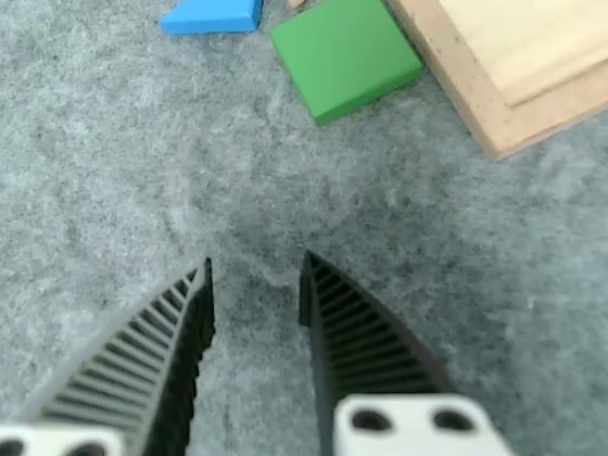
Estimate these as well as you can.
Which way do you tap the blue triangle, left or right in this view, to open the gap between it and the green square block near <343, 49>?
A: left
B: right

A

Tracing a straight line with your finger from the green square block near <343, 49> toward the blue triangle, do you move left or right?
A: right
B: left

B

